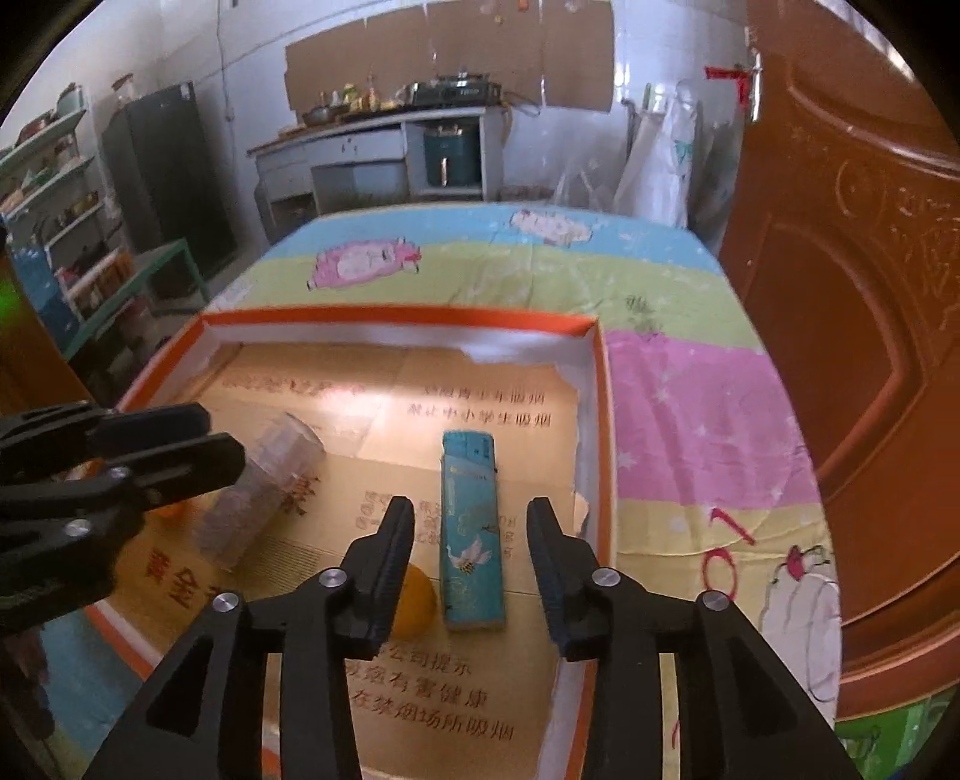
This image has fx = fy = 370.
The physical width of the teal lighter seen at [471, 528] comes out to 2.2 centimeters.
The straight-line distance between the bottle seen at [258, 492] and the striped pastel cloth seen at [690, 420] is 21.9 centimeters.
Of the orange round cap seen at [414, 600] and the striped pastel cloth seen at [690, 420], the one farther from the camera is the striped pastel cloth.
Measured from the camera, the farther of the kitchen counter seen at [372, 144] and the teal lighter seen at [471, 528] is the kitchen counter.
